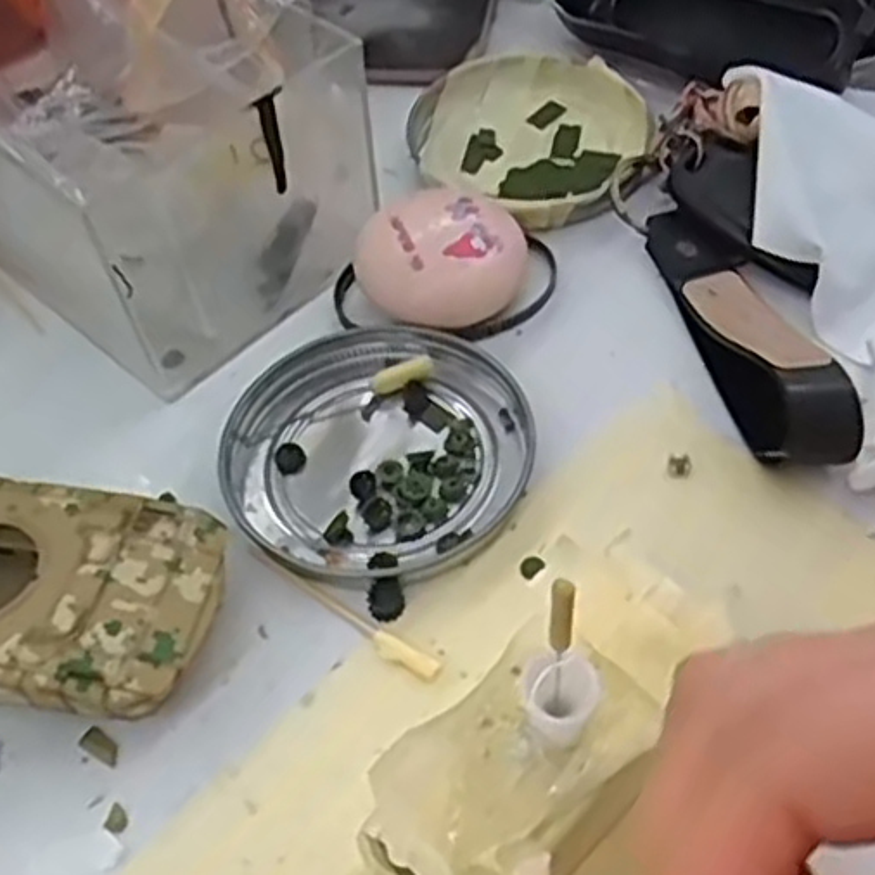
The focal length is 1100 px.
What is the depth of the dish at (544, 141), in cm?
36.6
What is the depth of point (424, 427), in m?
0.285
